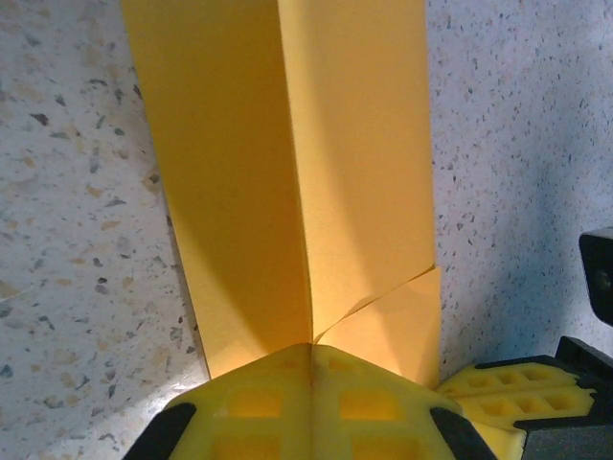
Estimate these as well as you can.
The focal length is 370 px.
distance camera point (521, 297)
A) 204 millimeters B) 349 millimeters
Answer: A
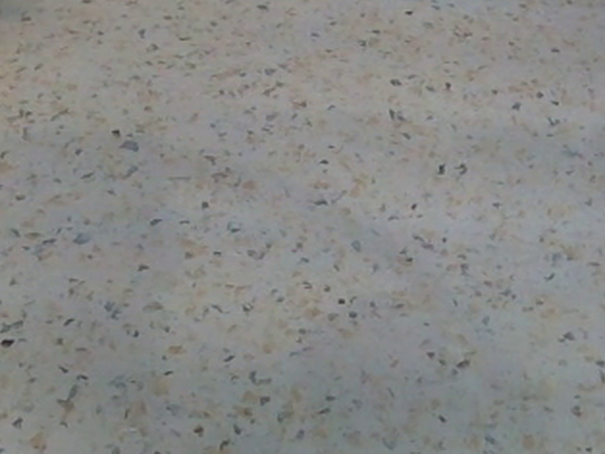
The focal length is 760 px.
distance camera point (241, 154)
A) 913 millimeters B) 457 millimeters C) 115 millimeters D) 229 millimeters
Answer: D
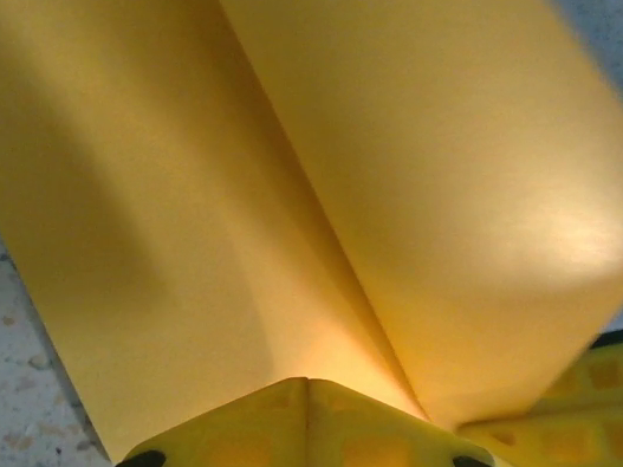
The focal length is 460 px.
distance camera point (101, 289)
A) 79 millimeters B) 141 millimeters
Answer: A
